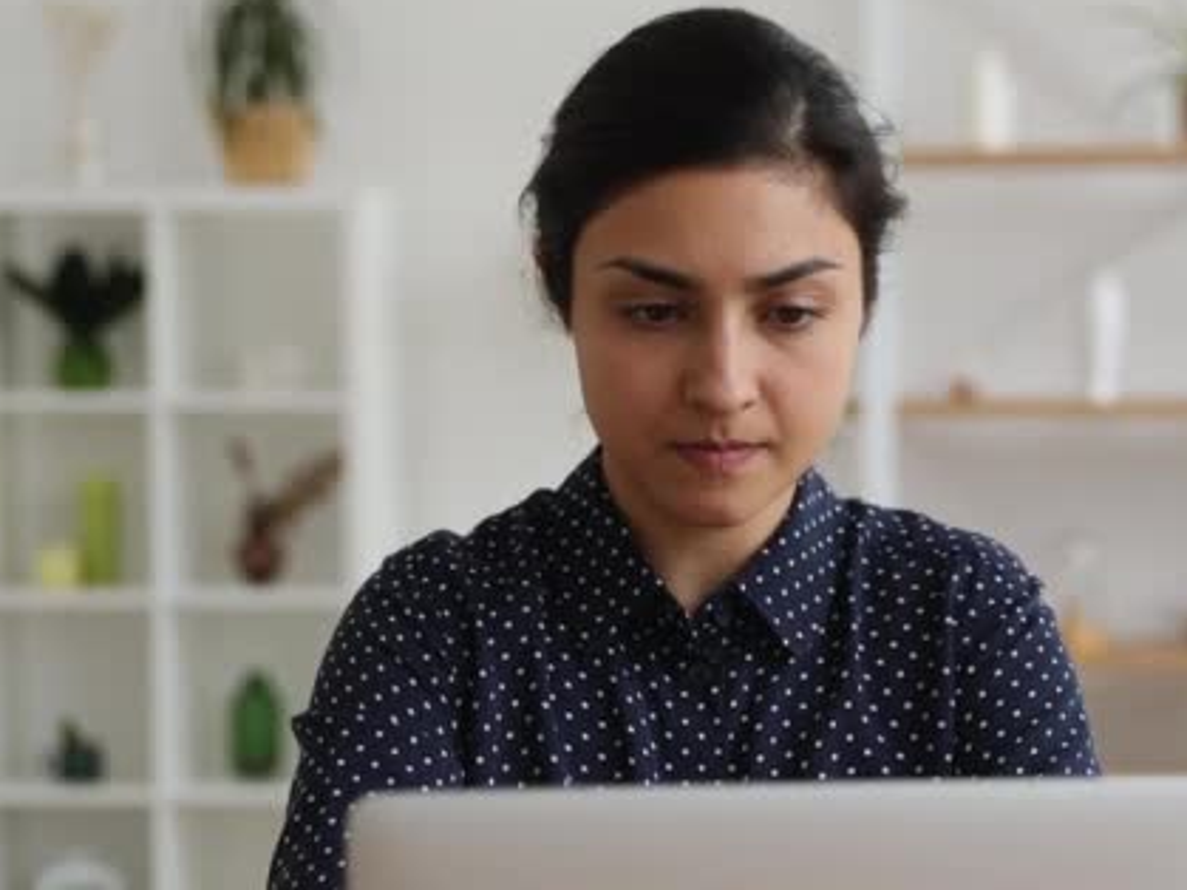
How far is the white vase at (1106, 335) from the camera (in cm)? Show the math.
Endpoints: (1106, 269), (1106, 403)
Real size ≈ 21.7 cm
Size in pixels = 403 - 269 = 134 px
Focal length ≈ 2540 px
Depth = focal length * real size / size in pixels = 2540 * 21.7 / 134 = 411.3 cm
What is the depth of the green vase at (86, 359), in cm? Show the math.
Endpoints: (54, 367), (112, 367)
Real size ≈ 9.8 cm
Size in pixels = 112 - 54 = 58 px
Depth = focal length * real size / size in pixels = 2540 * 9.8 / 58 = 429.2 cm
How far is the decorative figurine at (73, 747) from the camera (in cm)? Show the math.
Endpoints: (72, 720), (72, 783)
Real size ≈ 10.6 cm
Size in pixels = 783 - 720 = 63 px
Depth = focal length * real size / size in pixels = 2540 * 10.6 / 63 = 427.4 cm
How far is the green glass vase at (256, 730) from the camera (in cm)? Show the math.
Endpoints: (255, 668), (254, 779)
Real size ≈ 18.4 cm
Size in pixels = sqrt((255 - 254)^2 + (779 - 668)^2) = 111 px
Depth = focal length * real size / size in pixels = 2540 * 18.4 / 111 = 421.0 cm
